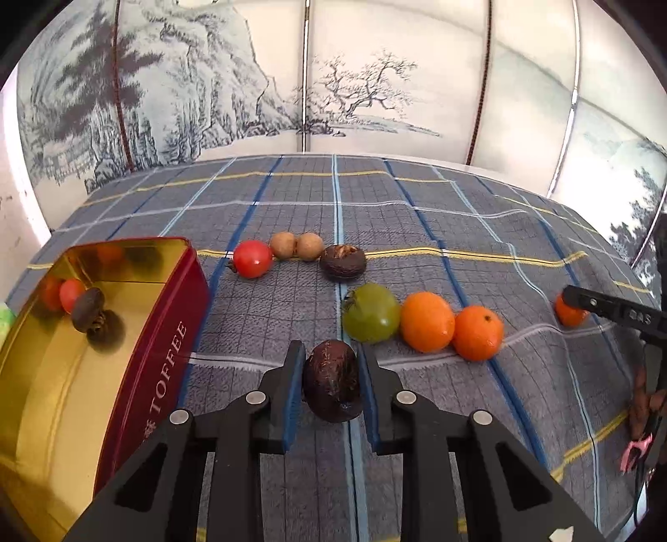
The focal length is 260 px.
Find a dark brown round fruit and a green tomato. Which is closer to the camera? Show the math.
Dark brown round fruit: at (332, 382), depth ≈ 9.6 cm
Green tomato: at (371, 313), depth ≈ 14.9 cm
Comparison: 9.6 < 14.9
Closer to the camera: dark brown round fruit
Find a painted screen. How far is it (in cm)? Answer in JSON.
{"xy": [209, 84], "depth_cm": 42.4}
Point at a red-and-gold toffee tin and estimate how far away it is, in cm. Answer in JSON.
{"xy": [167, 325], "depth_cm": 12.2}
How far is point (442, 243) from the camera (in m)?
0.257
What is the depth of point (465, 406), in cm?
13.1
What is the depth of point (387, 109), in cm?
54.6
